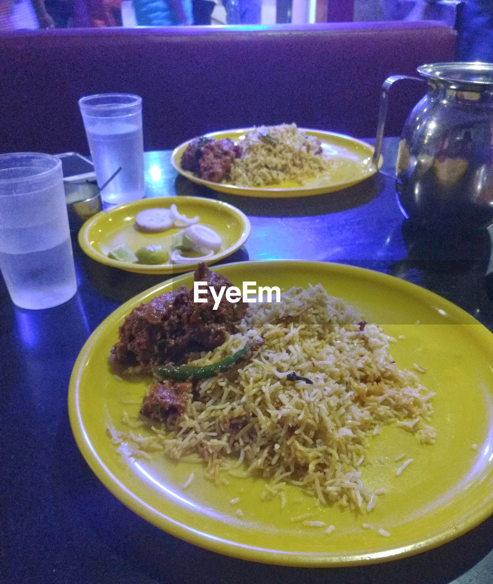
Operator: distance from camera to the fried meat piece near column 175, row 325? Report lengths in metres.
Robot: 0.457
Operator: The green chili pepper near column 200, row 370 or the frosted plastic cup near column 115, row 143: which one's larger?
Robot: frosted plastic cup
Operator: How far from the camera would you say the frosted plastic cup near column 115, row 143 is? Report lengths in metres.
Robot: 0.656
Operator: I want to know how far the green chili pepper near column 200, row 370 is from the camera. Report lengths in metres.
Robot: 0.436
Operator: How long is the fried meat piece near column 175, row 325 in reality? Report lengths in metres.
Robot: 0.098
Operator: Depth to the small steel bowl near column 81, row 202, please. Report lengths in metres.
Robot: 0.611
